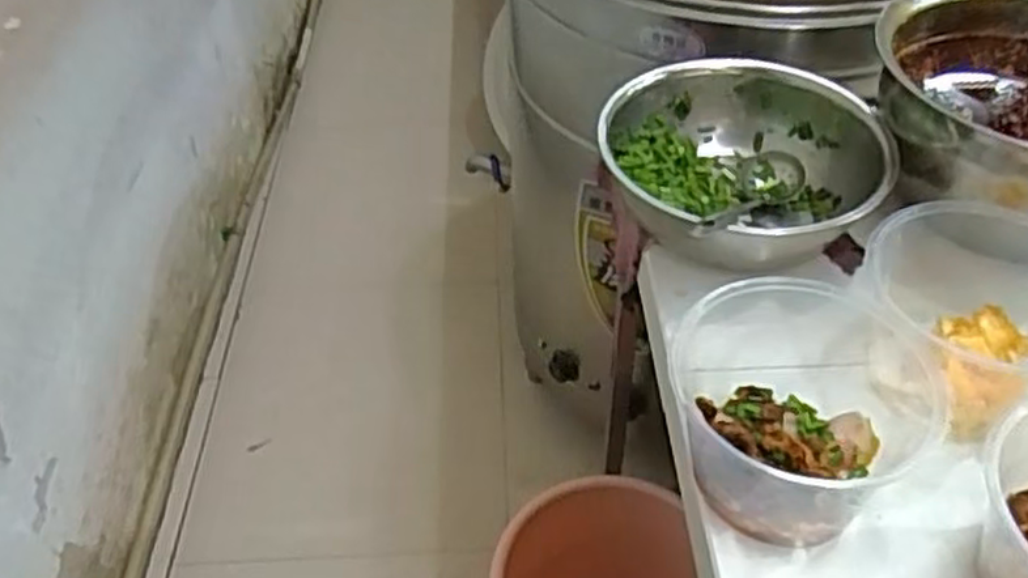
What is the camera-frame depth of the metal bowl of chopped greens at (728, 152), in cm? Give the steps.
Edges: (601, 166), (897, 166)
True size parallel to the image plane ≈ 27.5 cm
Size in pixels = 897 - 601 = 296 px
Focal length ≈ 890 px
Depth = focal length × true size / size in pixels = 890 × 27.5 / 296 = 82.7 cm
